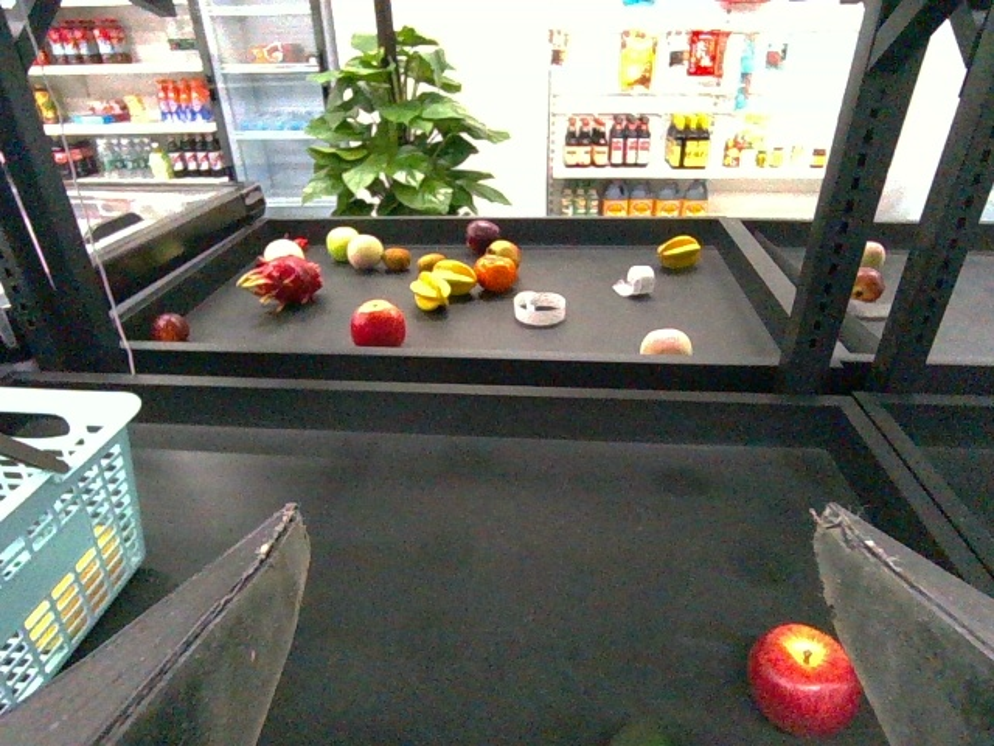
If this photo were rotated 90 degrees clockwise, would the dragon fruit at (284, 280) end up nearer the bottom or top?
Top

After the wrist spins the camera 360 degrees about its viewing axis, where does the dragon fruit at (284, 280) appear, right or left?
Left

